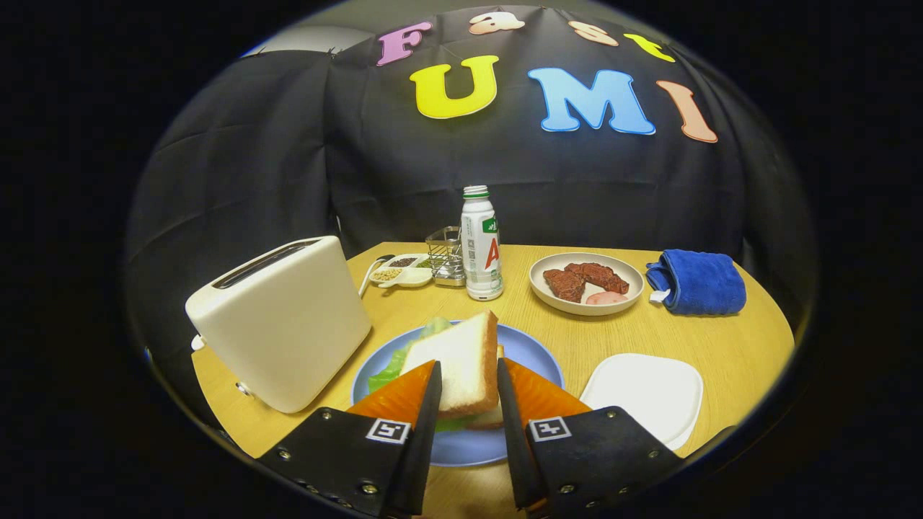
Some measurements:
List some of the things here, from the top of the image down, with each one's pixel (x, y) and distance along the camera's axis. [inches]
- white bottle: [479, 234], 13.3 in
- metal wire rack: [444, 244], 16.4 in
- beige bowl: [626, 271], 14.4 in
- brown fried meat: [596, 274], 15.2 in
- white divided dish: [411, 276], 19.1 in
- brown fried meat: [570, 286], 14.0 in

